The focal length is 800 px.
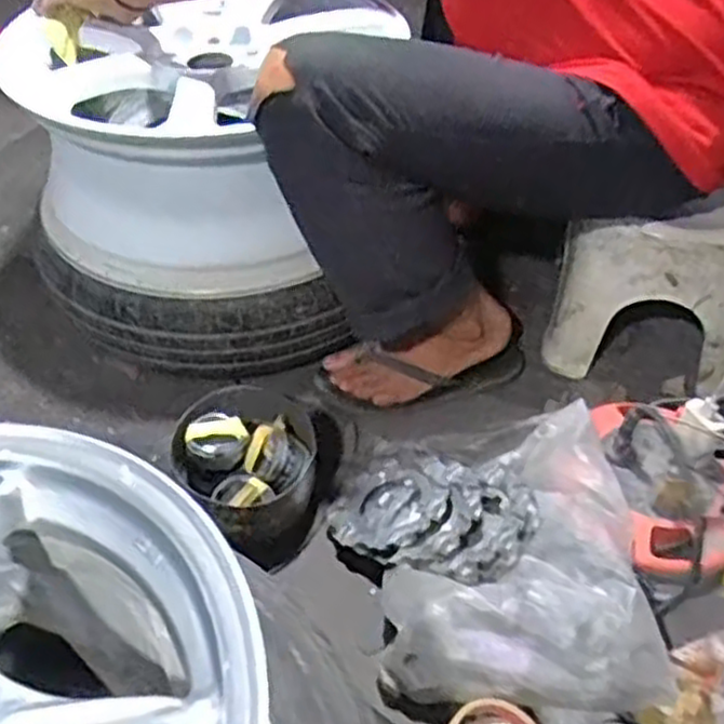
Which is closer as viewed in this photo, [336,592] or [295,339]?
[336,592]

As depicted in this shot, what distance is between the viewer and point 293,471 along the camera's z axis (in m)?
0.852

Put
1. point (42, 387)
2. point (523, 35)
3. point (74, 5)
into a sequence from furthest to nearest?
1. point (42, 387)
2. point (74, 5)
3. point (523, 35)

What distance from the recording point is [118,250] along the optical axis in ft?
2.996

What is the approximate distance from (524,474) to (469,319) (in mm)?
197

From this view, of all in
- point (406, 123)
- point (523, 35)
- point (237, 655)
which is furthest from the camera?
point (523, 35)

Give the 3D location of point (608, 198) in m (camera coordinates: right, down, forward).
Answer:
(0.248, -0.165, 0.796)

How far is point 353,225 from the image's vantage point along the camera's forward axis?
76.0 cm

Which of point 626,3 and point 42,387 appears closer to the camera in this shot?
point 626,3

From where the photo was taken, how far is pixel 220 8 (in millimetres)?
1097

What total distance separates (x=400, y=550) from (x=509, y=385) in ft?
0.932

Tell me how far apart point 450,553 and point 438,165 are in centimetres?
36.7

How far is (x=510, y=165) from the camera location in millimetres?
739

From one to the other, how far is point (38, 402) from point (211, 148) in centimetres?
40.6

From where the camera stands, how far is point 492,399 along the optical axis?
98.1 cm

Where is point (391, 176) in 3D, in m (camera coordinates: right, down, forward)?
(0.027, -0.168, 0.719)

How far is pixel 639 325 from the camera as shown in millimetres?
1023

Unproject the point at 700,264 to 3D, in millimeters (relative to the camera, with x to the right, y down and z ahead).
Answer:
(369, -107, 866)

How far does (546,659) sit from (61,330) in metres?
0.733

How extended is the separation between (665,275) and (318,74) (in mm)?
463

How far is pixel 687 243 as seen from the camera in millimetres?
859

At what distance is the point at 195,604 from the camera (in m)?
0.446
